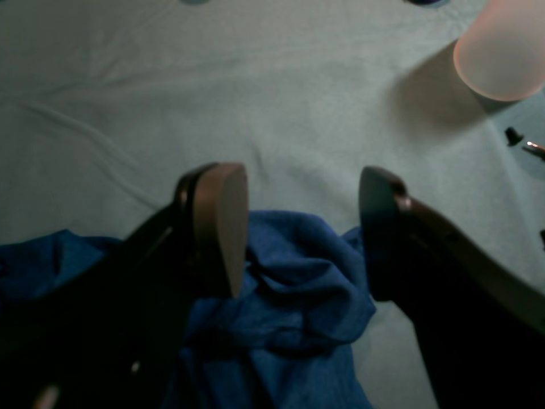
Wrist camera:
So how far away from us is pixel (277, 338) in this picture? Answer in cm.
=> About 18.8 cm
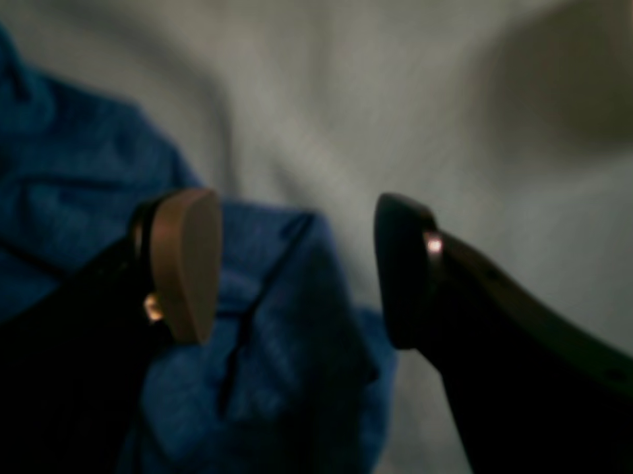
So how far away from us is pixel (592, 170) in this picture? Answer in cm.
=> About 16.3 cm
